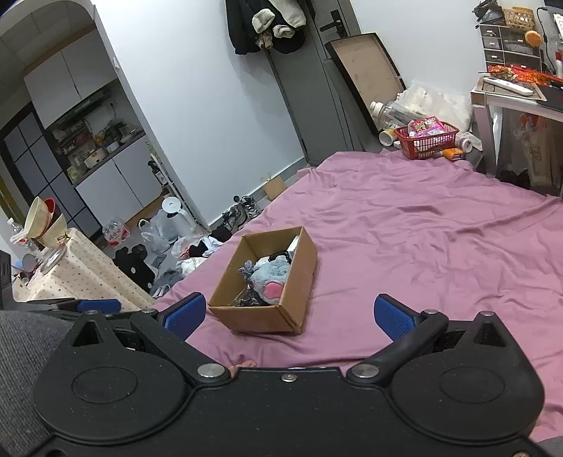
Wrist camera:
1. How far back from the lens is the red basket located at (426, 141)? Tell me briefly.
Approximately 67.8 cm.
2. I'd like the distance from the camera to the purple bedsheet located at (422, 246). Answer in a sentence.
It's about 45.6 cm away.
3. Camera-wise, point (298, 48) or the open cardboard box located at (260, 318), which is closer? Tell me briefly.
The open cardboard box located at (260, 318).
4. Okay, point (417, 256) versus point (112, 172): which one's closer to the camera? Answer in a sentence.
The closer one is point (417, 256).
5. From the camera's viewpoint, is point (392, 93) closer in than point (182, 215)?
Yes.
6. From the open cardboard box located at (260, 318), how far is the red basket located at (426, 141)? Tell me briefly.
About 67.1 cm, straight-line.
7. Quick one: depth of point (282, 55)? Tell me briefly.
Approximately 138.4 cm.
